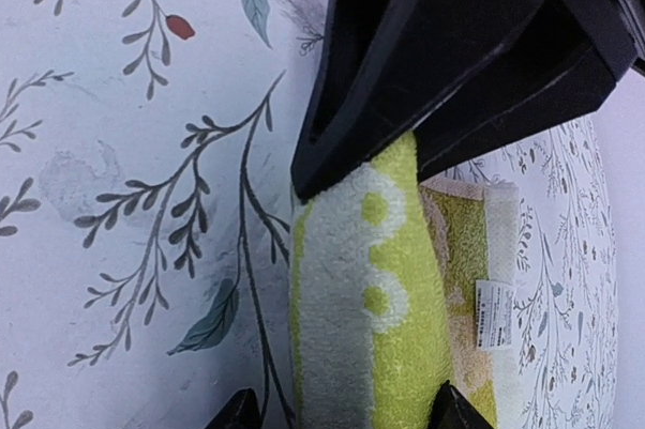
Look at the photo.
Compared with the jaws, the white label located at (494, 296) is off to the right.
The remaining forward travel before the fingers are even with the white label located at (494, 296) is 6.4 centimetres.
